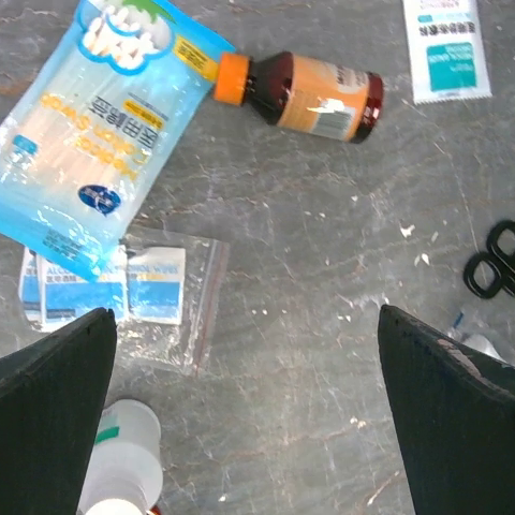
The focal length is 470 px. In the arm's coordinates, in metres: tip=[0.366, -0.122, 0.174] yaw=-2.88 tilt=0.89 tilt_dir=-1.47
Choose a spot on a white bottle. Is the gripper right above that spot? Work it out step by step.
White bottle: pixel (121, 487)
Going straight down, the gripper lands at: (202, 286)
Error right in the image ~ -0.046 m
Error up in the image ~ -0.088 m
Image right, in the arm's axes = (cos(yaw), sin(yaw)) = (cos(-2.88), sin(-2.88)) = (-0.966, -0.259)
Image up, in the arm's axes = (-sin(yaw), cos(yaw)) = (0.259, -0.966)
Move = error right * image right + error up * image up = -0.046 * (-0.966, -0.259) + (-0.088) * (0.259, -0.966) = (0.022, 0.097) m
Target = tip + move = (0.366, -0.122) + (0.022, 0.097) = (0.388, -0.025) m
Length of the move = sqrt(0.022**2 + 0.097**2) = 0.099 m
Lined up (within 0.02 m)? 0.099 >= 0.02, so no
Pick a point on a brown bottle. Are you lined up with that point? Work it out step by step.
Brown bottle: pixel (314, 97)
Going straight down, the gripper lands at: (202, 286)
Error right in the image ~ 0.062 m
Error up in the image ~ 0.112 m
Image right, in the arm's axes = (cos(yaw), sin(yaw)) = (cos(-2.88), sin(-2.88)) = (-0.966, -0.259)
Image up, in the arm's axes = (-sin(yaw), cos(yaw)) = (0.259, -0.966)
Move = error right * image right + error up * image up = 0.062 * (-0.966, -0.259) + 0.112 * (0.259, -0.966) = (-0.031, -0.124) m
Target = tip + move = (0.366, -0.122) + (-0.031, -0.124) = (0.335, -0.246) m
Length of the move = sqrt((-0.031)**2 + (-0.124)**2) = 0.128 m
Lined up (within 0.02 m)? 0.128 >= 0.02, so no
